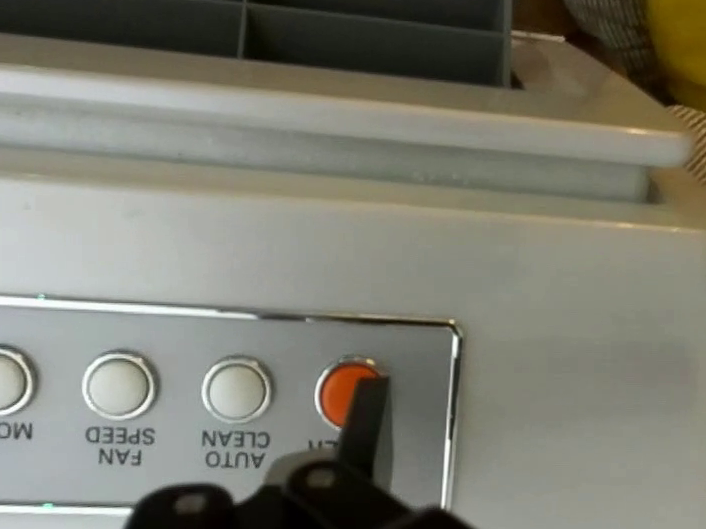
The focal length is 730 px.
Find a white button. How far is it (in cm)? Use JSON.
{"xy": [118, 384], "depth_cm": 16.7}
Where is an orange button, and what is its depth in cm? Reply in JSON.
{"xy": [327, 389], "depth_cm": 17.4}
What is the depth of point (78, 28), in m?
0.22
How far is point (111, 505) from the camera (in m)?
0.17
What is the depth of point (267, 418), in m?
0.17
